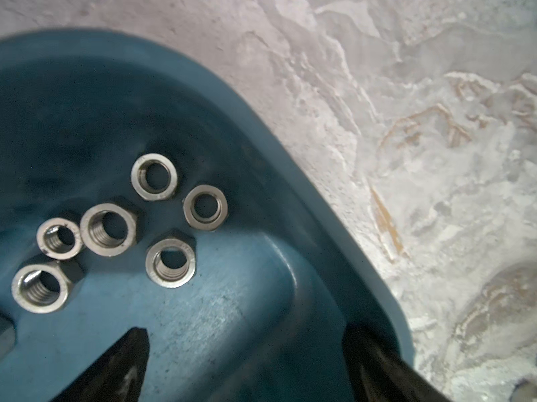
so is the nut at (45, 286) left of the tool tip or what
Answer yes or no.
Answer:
Yes
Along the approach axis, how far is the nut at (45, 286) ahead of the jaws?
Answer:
2.3 cm
